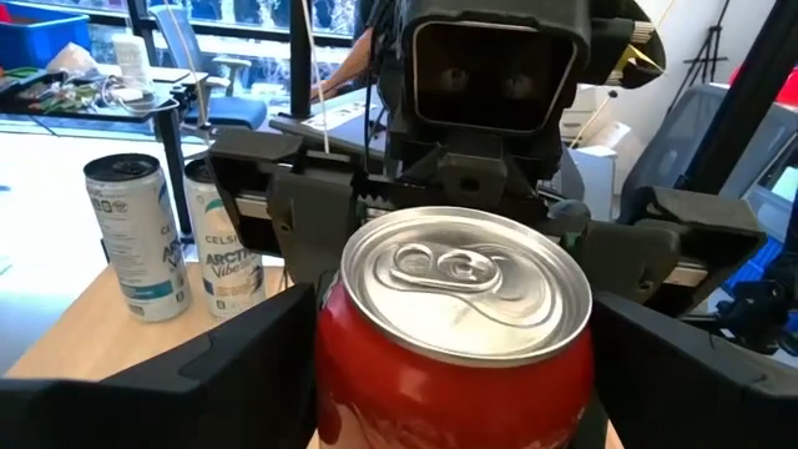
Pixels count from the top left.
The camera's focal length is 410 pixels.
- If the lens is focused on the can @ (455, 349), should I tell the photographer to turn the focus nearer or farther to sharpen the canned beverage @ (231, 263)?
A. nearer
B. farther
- B.
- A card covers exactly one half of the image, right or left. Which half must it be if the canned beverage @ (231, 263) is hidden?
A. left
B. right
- A.
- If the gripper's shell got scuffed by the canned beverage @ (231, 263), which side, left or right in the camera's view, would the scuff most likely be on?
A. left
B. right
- A.
